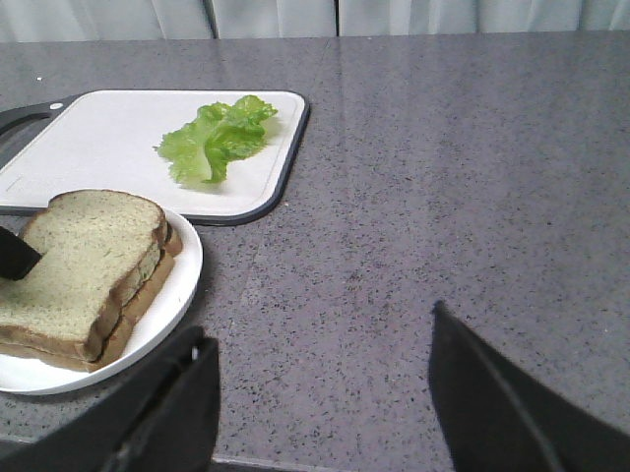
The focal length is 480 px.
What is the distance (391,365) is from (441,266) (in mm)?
97

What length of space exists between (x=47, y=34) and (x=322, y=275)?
0.725 m

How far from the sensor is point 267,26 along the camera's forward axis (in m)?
0.756

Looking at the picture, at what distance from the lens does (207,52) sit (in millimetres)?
737

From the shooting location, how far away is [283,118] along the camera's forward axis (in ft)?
1.821

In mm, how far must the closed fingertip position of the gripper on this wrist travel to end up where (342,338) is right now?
223

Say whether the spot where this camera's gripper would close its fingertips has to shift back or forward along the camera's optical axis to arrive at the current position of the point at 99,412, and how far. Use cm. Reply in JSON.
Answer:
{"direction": "back", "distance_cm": 3.9}

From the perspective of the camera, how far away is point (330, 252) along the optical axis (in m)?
0.397

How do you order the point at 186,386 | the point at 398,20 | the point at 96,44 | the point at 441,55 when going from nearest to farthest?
1. the point at 186,386
2. the point at 441,55
3. the point at 398,20
4. the point at 96,44

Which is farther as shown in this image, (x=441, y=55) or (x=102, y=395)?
(x=441, y=55)

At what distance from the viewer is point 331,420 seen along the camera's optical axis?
29.2 centimetres

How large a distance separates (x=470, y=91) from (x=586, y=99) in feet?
0.406

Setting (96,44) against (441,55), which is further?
(96,44)

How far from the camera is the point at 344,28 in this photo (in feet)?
2.423

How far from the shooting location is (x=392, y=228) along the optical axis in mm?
412

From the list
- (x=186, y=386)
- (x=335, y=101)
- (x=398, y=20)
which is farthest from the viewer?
(x=398, y=20)

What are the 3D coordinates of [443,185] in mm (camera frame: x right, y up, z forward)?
(122, 36, 450)

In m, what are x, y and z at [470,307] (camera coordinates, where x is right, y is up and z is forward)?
(0.112, -0.059, 0.344)

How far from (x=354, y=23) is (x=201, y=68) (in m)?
0.239

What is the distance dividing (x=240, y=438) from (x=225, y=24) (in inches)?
25.66

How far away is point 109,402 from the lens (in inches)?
3.17

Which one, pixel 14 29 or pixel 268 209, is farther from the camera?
pixel 14 29

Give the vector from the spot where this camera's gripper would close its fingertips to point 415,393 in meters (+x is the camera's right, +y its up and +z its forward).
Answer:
(0.061, -0.072, 0.183)

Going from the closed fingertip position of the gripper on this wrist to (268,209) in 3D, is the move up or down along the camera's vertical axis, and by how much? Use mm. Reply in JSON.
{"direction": "up", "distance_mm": 45}

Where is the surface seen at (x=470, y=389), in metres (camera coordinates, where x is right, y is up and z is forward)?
(0.029, -0.030, 0.089)

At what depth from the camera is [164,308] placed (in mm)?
358

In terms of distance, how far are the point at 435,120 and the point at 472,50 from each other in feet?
0.632
